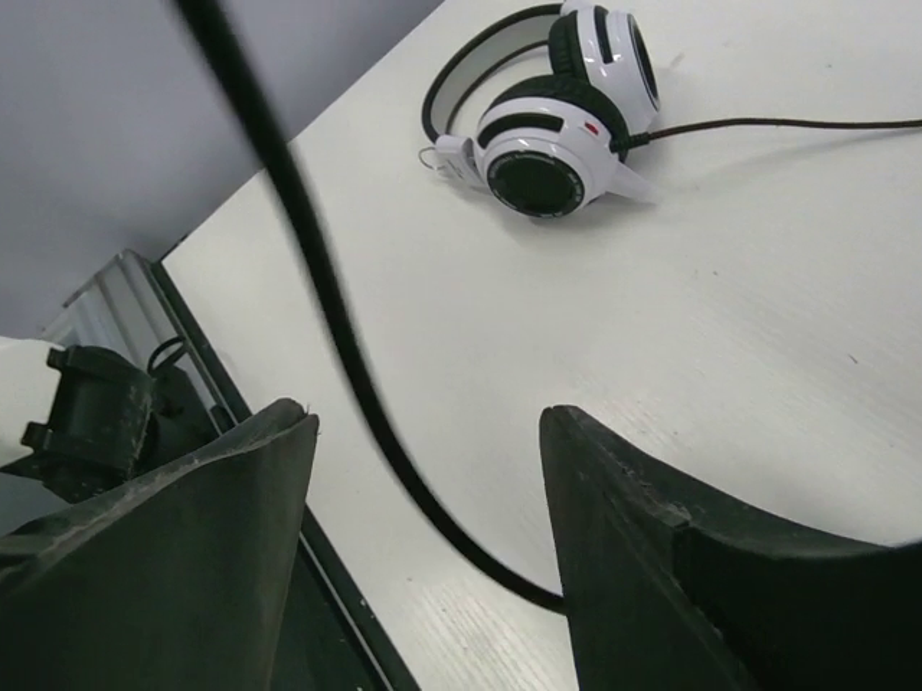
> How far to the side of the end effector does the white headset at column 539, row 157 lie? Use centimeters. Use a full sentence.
The sideways correction needed to align the end effector with the white headset at column 539, row 157 is 6.7 cm to the right.
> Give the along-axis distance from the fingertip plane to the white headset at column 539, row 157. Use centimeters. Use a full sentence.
The fingertips would draw level with the white headset at column 539, row 157 after a forward move of 25.5 cm.
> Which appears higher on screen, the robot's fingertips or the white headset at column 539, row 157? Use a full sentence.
The white headset at column 539, row 157 is higher in the shot.
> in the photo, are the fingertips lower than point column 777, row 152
Yes.
